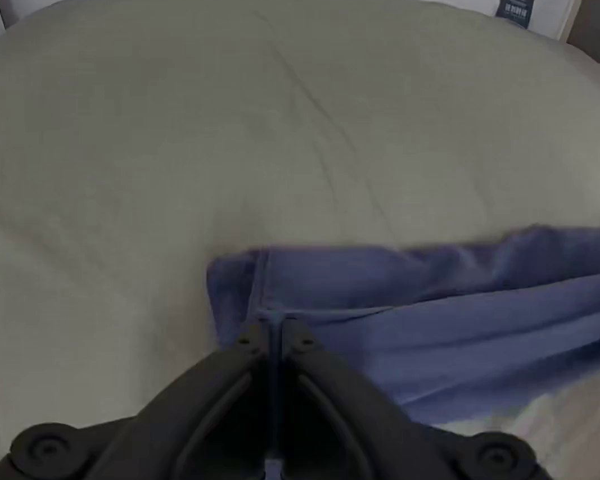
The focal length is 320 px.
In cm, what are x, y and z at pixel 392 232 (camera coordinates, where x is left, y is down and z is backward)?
(-7.1, -0.5, -24.0)

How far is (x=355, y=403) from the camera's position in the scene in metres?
0.07

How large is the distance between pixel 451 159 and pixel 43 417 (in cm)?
40.0

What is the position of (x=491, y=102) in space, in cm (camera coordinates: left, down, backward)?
(-28.2, -18.7, -38.0)

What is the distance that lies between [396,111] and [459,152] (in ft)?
0.28

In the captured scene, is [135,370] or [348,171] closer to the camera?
[135,370]

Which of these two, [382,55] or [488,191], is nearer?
[488,191]

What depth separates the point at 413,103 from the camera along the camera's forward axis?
1.138ft

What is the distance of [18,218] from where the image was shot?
0.21 m

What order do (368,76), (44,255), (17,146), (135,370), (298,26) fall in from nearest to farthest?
(135,370)
(44,255)
(17,146)
(368,76)
(298,26)

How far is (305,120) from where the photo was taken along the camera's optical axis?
12.16 inches

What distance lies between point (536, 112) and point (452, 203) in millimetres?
314

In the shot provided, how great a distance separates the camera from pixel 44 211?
218 millimetres

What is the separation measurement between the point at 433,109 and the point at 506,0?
3.369 ft

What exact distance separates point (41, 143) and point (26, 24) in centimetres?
71.8

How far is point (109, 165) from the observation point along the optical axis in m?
0.25

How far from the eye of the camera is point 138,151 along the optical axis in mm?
266

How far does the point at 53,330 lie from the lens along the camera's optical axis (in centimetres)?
17.0

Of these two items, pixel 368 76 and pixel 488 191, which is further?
pixel 368 76

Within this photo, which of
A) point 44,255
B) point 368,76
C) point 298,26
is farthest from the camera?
point 298,26

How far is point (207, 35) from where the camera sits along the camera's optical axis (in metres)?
0.43

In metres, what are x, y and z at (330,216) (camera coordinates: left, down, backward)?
(-0.024, -0.018, -0.243)

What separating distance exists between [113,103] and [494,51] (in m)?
0.73
